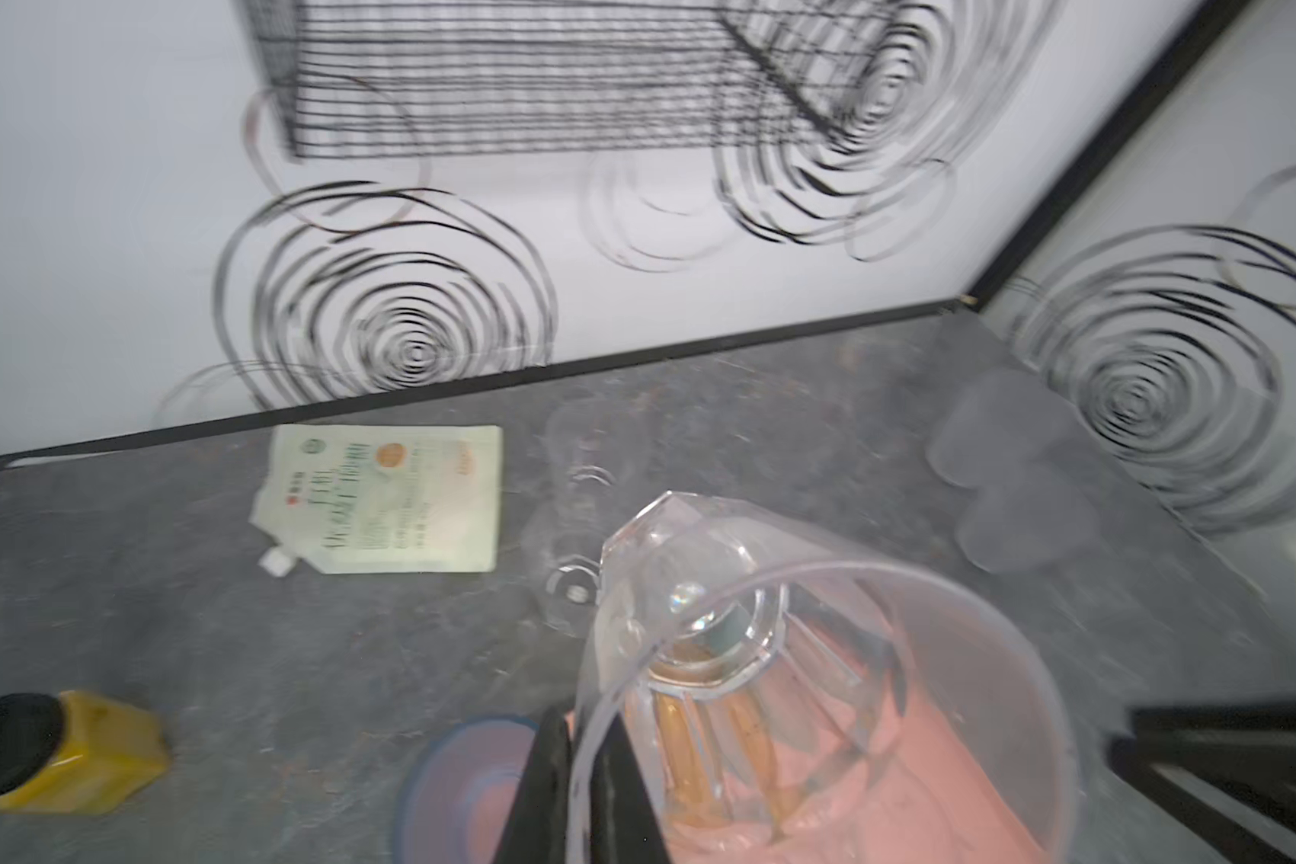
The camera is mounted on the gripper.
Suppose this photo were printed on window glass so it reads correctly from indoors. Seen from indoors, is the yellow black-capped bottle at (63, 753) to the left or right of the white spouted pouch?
left

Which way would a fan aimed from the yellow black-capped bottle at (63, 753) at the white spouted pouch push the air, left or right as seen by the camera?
right

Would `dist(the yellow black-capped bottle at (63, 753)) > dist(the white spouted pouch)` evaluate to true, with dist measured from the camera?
no

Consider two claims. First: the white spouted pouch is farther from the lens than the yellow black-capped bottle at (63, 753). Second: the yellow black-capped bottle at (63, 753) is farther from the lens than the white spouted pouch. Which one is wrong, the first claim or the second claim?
the second claim

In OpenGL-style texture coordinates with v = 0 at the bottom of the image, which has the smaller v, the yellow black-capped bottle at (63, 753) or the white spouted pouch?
the yellow black-capped bottle

